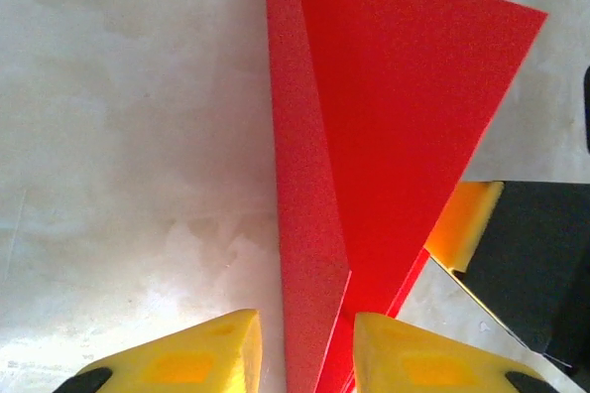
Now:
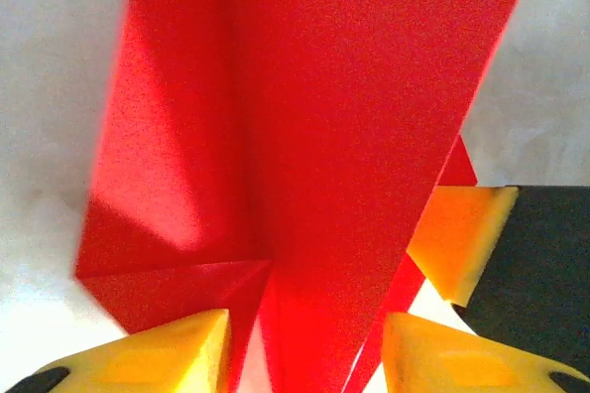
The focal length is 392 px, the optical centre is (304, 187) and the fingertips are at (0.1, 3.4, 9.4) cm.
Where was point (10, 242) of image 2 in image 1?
[148, 261]
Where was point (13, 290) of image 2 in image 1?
[146, 299]
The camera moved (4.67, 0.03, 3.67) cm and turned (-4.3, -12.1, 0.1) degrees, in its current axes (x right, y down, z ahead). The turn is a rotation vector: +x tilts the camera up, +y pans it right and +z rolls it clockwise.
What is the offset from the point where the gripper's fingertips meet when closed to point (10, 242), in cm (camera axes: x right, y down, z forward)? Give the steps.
Match in image 1: (148, 261)
Lens distortion: small
Corrected for the turn = (148, 261) rotated by (4.3, 12.1, -0.1) degrees = (239, 228)
Disparity in x = 239 - 10 = 229 px
Pixels from centre = 239 - 304 = -65 px
Depth = (focal length * move right - pixels from centre * move ahead) / disparity = (392 * 4.67 - (-65) * 3.67) / 229 = (1830.64 - (-238.55)) / 229 = 2069.19 / 229 = 9.0 cm
Right of the camera = (x - centre x) * depth / focal length = (10 - 304) * 9.0 / 392 = -6.8 cm
Down from the camera = (y - centre y) * depth / focal length = (242 - 187) * 9.0 / 392 = 1.3 cm
Offset = (right, down, depth) - fingertips = (-6.8, 1.3, 9.0) - (0.1, 3.4, 9.4) = (-6.9, -2.1, -0.4) cm
Would closing now pinch that exact spot? no
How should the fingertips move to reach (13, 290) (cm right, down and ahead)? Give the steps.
Match in image 1: (146, 299)
Lens distortion: small
Corrected for the turn = (146, 299) rotated by (4.3, 12.1, -0.1) degrees = (238, 262)
Disparity in x = 238 - 13 = 225 px
Pixels from centre = 238 - 304 = -66 px
Depth = (focal length * move right - pixels from centre * move ahead) / disparity = (392 * 4.67 - (-66) * 3.67) / 225 = (1830.64 - (-242.22)) / 225 = 2072.86 / 225 = 9.2 cm
Right of the camera: about -7.0 cm
Down from the camera: about 2.4 cm
Offset = (right, down, depth) - fingertips = (-7.0, 2.4, 9.2) - (0.1, 3.4, 9.4) = (-7.1, -1.0, -0.2) cm
Would closing now pinch that exact spot? no
